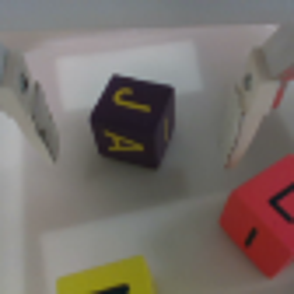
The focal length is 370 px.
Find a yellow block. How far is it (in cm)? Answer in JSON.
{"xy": [110, 281], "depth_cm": 14.4}
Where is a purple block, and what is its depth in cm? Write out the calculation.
Pixel: (138, 120)
Edge pixels: (125, 159), (141, 80)
Size in the image = sqrt((141 - 125)^2 + (159 - 80)^2) = 81 px
Real size: about 4.2 cm
Depth = focal length * real size / size in the image = 370 * 4.2 / 81 = 19.2 cm
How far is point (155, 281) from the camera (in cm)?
17.3
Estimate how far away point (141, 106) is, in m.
0.181
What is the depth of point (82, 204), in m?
0.195
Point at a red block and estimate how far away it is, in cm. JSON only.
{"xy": [264, 211], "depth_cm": 15.4}
